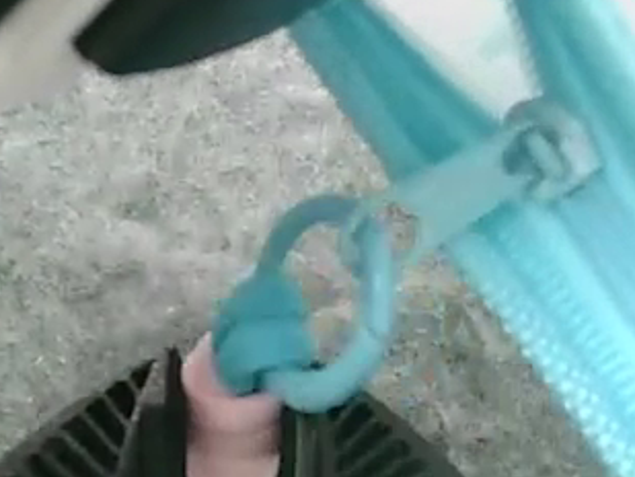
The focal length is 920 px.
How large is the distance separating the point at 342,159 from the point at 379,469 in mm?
142

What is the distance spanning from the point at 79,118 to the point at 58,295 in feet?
0.156

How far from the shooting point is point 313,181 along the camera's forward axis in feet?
0.778

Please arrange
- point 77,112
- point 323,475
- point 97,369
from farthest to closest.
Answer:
point 77,112
point 97,369
point 323,475

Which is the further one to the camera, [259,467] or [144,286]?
[144,286]

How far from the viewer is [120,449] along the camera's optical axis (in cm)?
11.2

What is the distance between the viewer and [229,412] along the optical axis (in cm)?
12.8

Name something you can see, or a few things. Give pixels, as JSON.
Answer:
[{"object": "slider", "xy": [533, 159]}]

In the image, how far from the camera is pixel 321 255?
22.8cm

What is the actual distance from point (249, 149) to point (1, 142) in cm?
6.1

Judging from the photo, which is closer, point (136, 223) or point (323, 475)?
point (323, 475)

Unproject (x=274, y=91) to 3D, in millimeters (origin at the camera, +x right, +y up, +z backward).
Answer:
(-12, 39, -246)

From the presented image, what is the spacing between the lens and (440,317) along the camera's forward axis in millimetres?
228

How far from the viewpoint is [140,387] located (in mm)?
126

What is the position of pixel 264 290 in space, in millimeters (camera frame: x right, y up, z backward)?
(-8, -8, -137)

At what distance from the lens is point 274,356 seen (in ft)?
0.424

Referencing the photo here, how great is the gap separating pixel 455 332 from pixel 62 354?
0.306 feet

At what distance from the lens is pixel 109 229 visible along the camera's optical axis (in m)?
0.218
